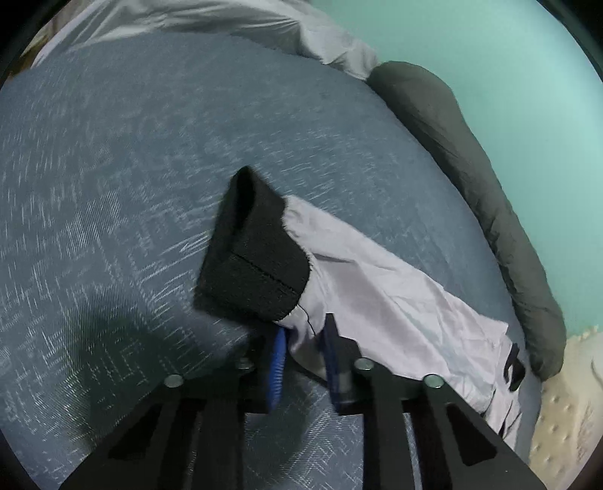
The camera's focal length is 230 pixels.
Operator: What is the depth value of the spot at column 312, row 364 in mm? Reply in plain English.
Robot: Looks like 131 mm.
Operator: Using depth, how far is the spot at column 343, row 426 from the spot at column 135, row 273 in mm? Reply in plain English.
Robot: I'd say 168 mm.
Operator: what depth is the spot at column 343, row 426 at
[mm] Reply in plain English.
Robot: I'd estimate 137 mm.
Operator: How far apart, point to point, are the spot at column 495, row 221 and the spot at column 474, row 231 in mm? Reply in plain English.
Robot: They're about 201 mm apart.
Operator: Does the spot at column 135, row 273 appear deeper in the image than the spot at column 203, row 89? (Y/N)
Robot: N
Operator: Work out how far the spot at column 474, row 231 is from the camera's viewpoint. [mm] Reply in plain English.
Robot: The camera is 547 mm from the spot at column 474, row 231.
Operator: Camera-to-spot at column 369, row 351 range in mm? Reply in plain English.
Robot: Roughly 160 mm.
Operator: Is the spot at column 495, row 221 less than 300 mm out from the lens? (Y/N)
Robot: N
